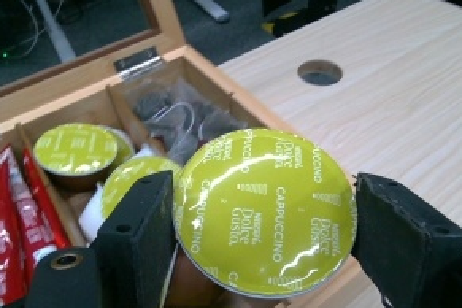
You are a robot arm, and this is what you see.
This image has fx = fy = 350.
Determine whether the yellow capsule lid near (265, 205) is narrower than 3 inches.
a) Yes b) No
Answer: a
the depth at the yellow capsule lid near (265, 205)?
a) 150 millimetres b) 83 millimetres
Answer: b
